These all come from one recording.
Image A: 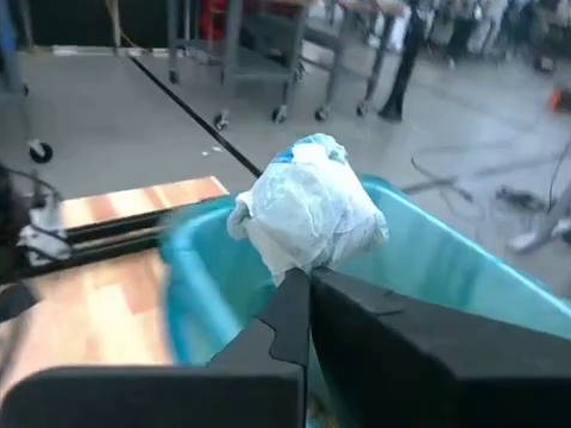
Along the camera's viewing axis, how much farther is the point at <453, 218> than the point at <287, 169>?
232.9 cm

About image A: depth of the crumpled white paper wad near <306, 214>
10.2 cm

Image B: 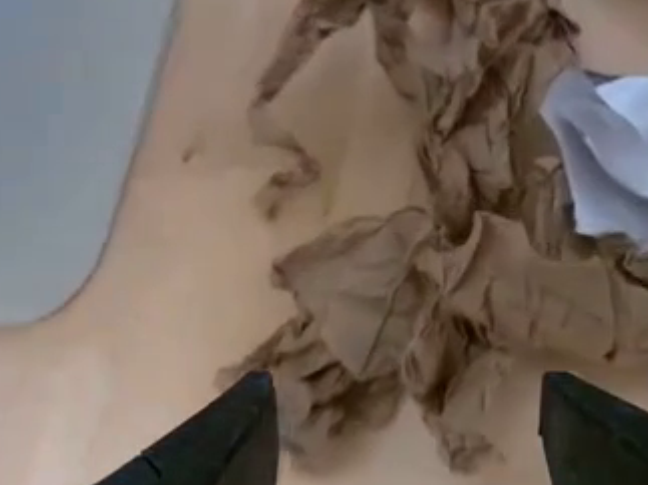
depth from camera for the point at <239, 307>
20.4 cm

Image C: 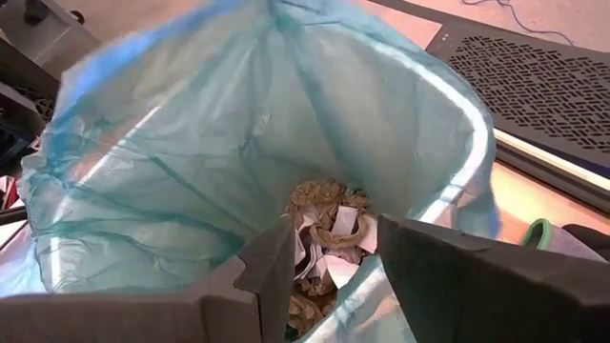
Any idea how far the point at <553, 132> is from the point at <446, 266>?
67.8 cm

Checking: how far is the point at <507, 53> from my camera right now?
67.3 cm

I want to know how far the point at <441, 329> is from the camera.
6.2 cm

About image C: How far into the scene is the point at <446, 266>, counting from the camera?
6.5 cm

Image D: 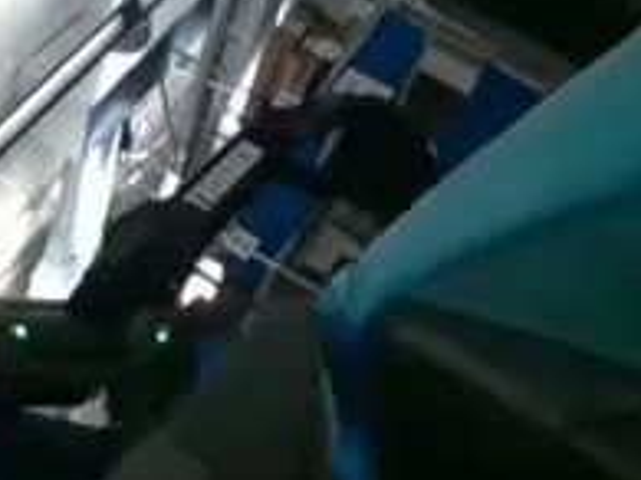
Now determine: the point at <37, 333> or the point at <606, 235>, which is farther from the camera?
the point at <37, 333>

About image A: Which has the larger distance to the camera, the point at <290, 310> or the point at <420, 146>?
the point at <420, 146>

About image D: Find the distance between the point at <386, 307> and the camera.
9.4 cm

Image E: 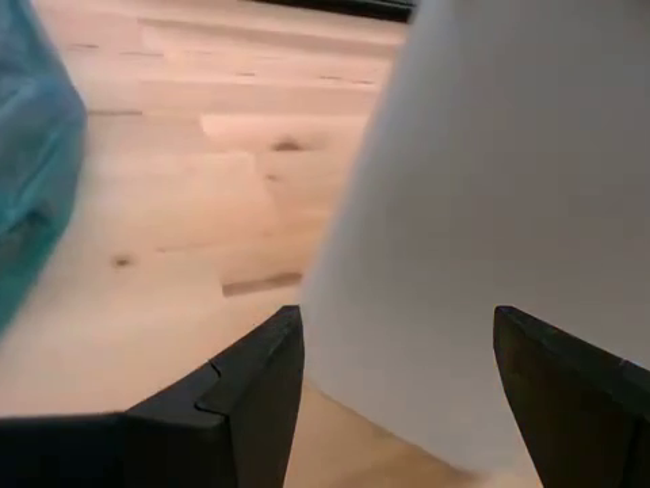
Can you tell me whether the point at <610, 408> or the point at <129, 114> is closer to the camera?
the point at <610, 408>

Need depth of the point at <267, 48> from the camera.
47.7 cm

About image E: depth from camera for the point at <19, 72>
28.1 cm

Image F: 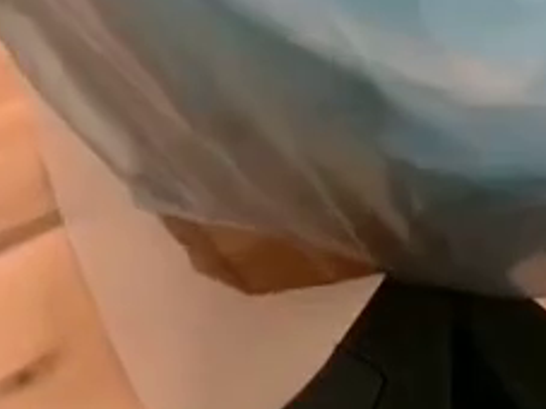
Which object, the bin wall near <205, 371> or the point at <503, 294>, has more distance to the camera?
the bin wall near <205, 371>

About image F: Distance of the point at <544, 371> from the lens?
6.8 cm

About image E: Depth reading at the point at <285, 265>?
34.3 cm

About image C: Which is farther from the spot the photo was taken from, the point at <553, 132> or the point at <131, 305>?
the point at <553, 132>

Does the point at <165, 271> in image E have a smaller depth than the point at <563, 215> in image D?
no

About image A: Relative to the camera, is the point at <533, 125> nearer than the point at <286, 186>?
no

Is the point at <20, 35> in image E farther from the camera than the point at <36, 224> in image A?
no

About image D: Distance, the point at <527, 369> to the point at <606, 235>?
2.2 cm

